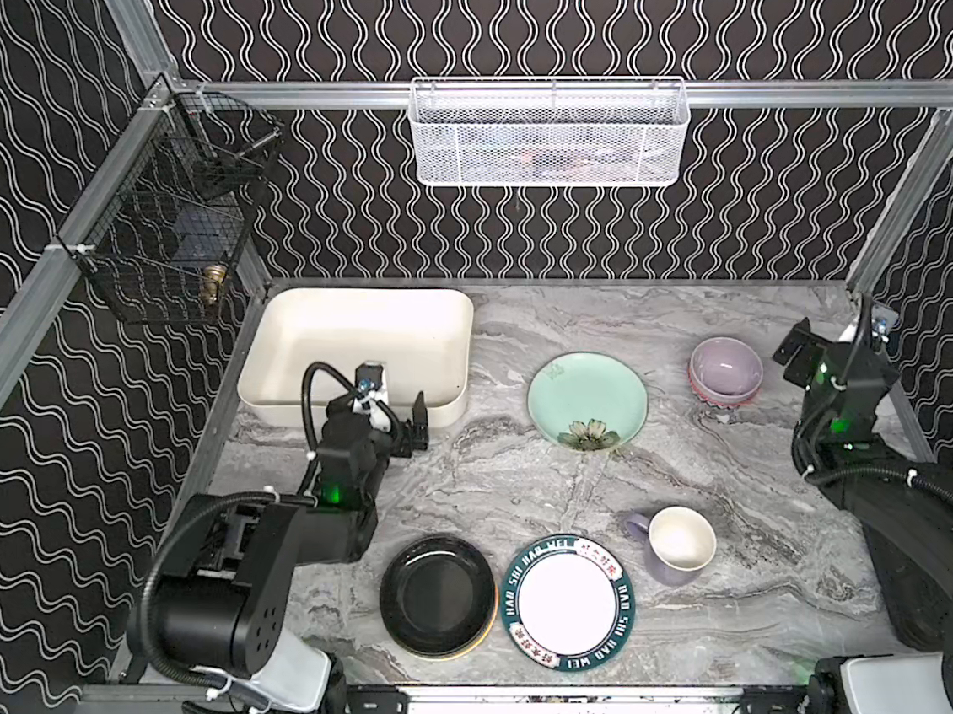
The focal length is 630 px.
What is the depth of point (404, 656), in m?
0.79
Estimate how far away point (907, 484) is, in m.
0.58
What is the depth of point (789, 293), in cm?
120.8
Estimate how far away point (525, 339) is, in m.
1.14
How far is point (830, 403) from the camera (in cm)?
66.1
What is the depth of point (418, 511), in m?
0.94
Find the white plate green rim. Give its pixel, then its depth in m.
(569, 601), 0.854 m
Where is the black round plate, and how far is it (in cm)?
(426, 590), 84.4 cm
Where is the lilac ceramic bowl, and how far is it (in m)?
(723, 371), 1.047 m
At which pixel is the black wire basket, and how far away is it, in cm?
(163, 245), 94.9 cm
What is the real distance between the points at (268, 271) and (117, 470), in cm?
51.4
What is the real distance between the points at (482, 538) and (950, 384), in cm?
76.6
